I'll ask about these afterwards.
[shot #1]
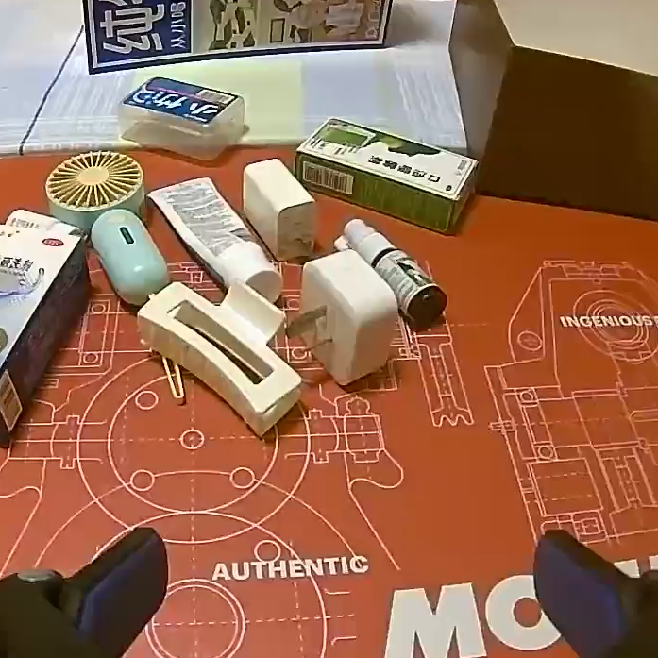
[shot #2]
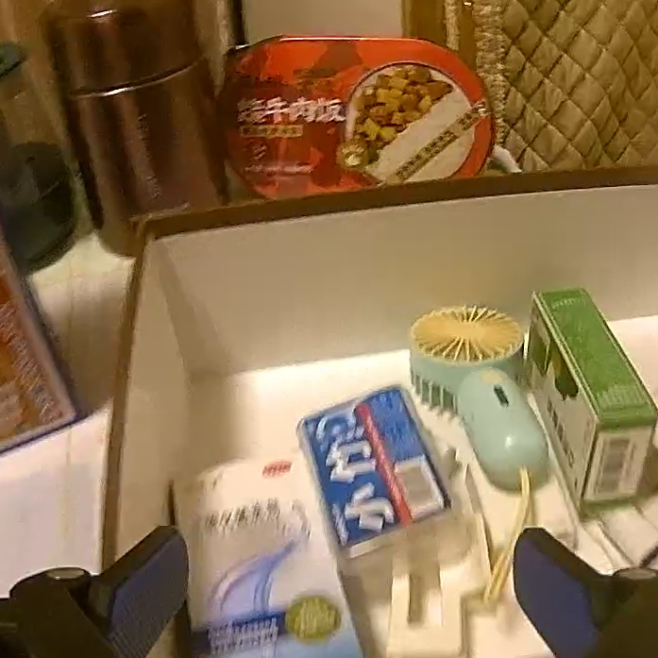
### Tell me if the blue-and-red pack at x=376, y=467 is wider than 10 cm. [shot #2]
nope

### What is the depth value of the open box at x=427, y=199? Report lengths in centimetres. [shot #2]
I'd estimate 34.8 cm.

